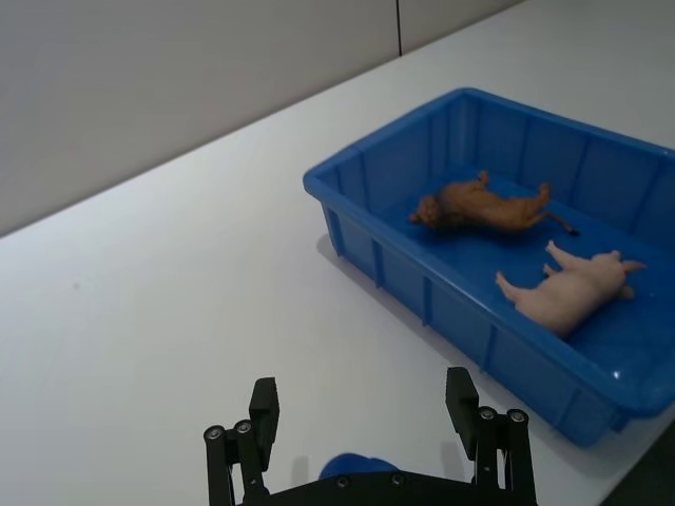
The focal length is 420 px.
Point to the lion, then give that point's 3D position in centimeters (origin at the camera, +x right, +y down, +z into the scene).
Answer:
(479, 206), at (10.1, -2.9, 29.9)

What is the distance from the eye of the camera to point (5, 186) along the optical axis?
0.407 meters

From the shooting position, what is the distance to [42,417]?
0.863 ft

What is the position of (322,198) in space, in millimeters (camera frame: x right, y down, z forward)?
(-11, -31, 273)

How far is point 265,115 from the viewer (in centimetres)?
53.8

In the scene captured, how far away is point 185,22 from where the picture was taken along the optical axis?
0.430 meters

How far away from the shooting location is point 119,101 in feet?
1.413

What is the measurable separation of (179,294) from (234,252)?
5.7cm

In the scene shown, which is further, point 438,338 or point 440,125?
point 440,125

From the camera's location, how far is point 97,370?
284 millimetres

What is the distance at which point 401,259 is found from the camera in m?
0.236

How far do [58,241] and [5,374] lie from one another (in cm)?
14.7

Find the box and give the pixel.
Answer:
(368,200)

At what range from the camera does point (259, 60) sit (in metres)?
0.498

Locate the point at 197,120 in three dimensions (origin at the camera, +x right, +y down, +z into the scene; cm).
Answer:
(-16.7, -14.9, 48.9)

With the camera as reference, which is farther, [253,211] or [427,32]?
[427,32]

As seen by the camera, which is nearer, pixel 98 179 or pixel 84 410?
pixel 84 410

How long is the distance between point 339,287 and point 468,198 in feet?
0.380

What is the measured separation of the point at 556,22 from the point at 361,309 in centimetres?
59.7
